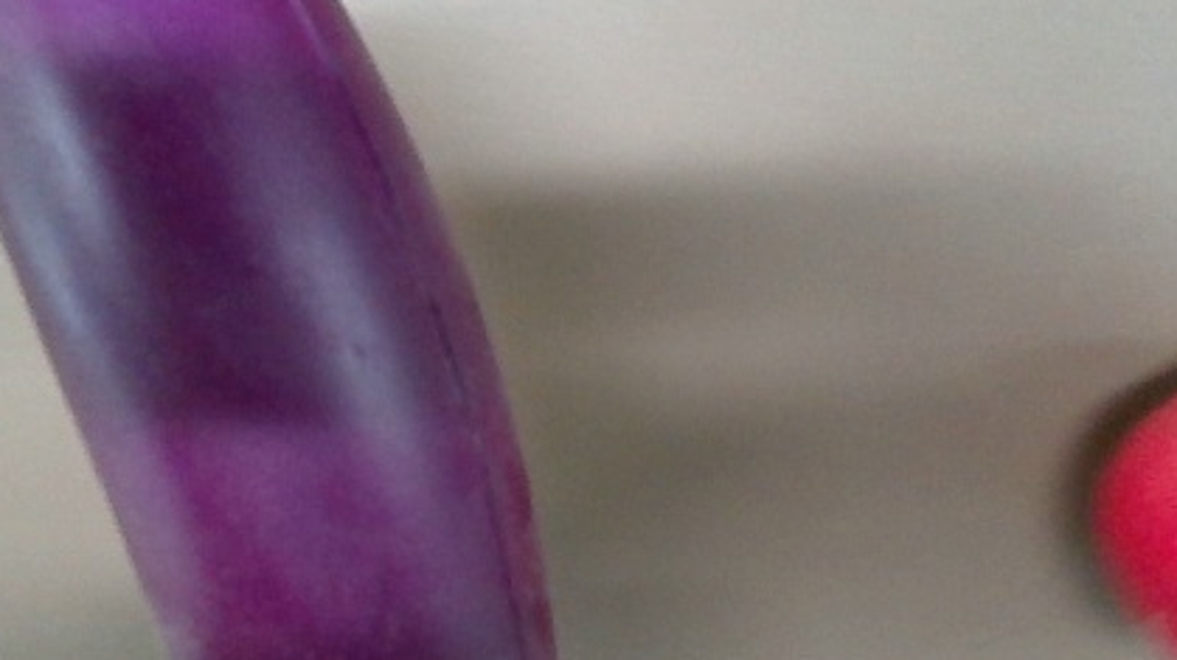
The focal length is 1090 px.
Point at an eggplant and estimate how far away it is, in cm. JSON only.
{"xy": [245, 279], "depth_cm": 7.5}
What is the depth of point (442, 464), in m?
0.084
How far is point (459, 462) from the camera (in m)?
0.085
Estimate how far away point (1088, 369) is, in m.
0.238
